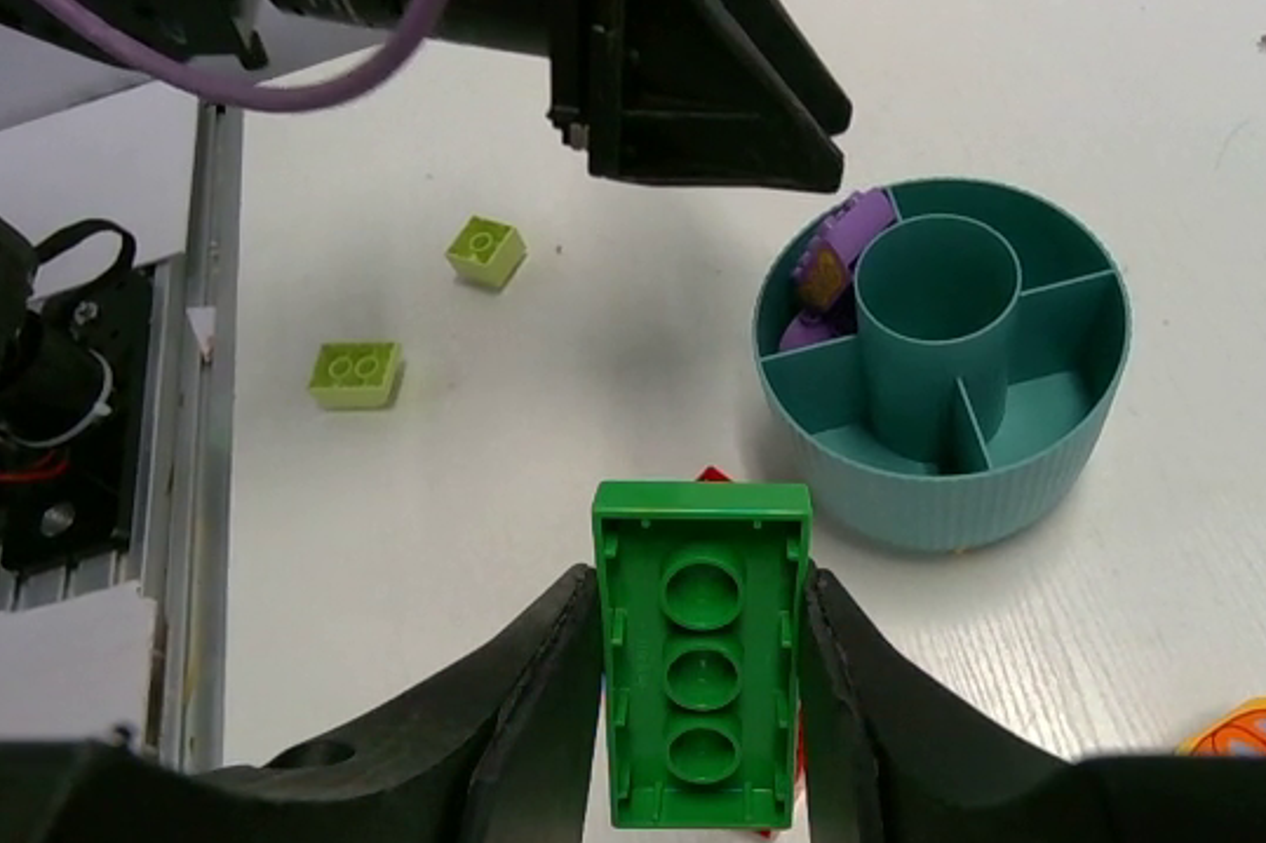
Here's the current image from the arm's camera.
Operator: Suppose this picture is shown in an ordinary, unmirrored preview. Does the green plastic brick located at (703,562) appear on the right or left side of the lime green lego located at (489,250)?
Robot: Right
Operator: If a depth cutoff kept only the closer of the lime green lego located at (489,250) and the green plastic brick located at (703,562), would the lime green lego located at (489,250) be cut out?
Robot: Yes
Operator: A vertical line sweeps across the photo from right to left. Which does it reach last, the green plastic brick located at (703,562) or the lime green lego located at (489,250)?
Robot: The lime green lego
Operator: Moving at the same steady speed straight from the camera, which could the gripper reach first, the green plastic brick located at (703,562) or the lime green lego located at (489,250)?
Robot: The green plastic brick
